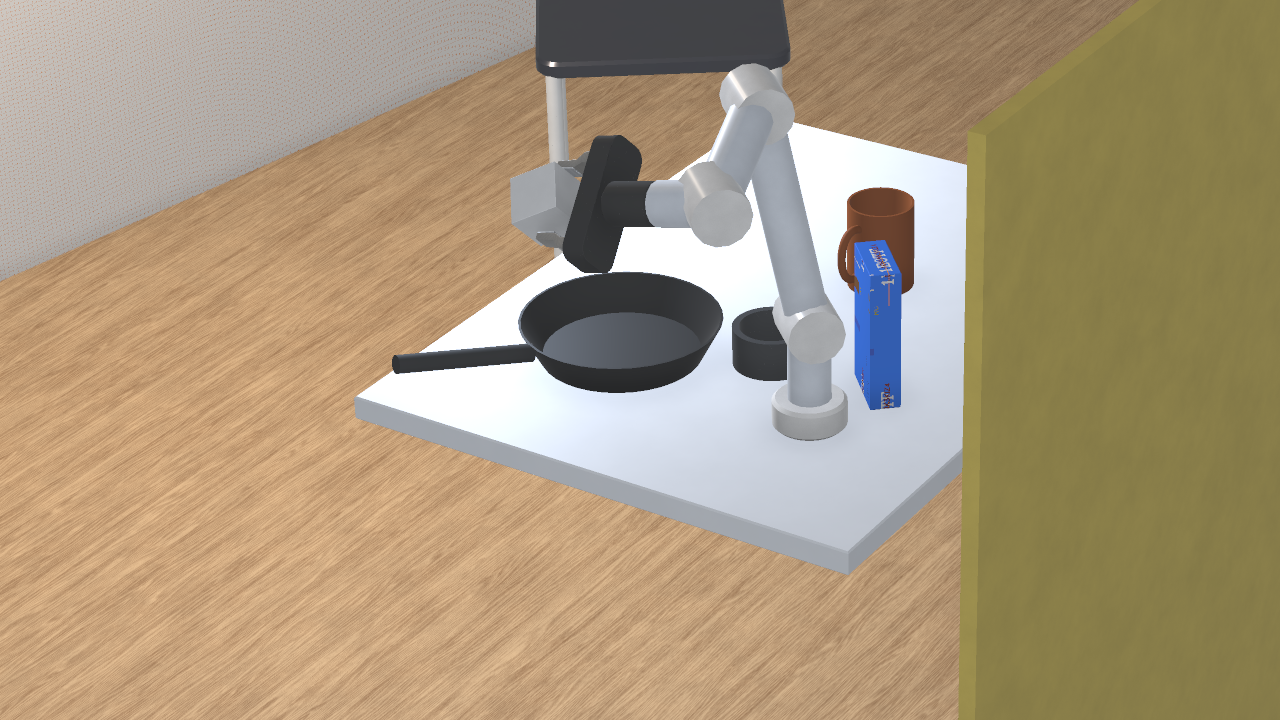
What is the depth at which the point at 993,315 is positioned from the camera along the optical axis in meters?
3.37

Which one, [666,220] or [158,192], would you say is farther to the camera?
[158,192]

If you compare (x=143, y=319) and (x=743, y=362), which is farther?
(x=143, y=319)

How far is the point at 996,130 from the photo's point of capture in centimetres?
326.9

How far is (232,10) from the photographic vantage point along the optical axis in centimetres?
639.3

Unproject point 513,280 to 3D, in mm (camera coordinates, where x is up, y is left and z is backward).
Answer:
(143, 228, -6127)

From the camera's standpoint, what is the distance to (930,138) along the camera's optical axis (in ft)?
21.63

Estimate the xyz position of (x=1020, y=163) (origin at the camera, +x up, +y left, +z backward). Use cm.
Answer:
(19.2, -37.3, -333.3)

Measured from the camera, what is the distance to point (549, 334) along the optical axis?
4.03m

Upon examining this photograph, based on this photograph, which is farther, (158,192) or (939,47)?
(939,47)

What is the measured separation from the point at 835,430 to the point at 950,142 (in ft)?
9.33

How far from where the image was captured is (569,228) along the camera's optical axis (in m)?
3.56

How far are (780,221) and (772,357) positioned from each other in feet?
0.90

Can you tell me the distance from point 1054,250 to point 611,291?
0.77 metres

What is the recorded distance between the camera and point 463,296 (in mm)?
6079

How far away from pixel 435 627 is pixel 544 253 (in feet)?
4.06

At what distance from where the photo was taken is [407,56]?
6775 millimetres
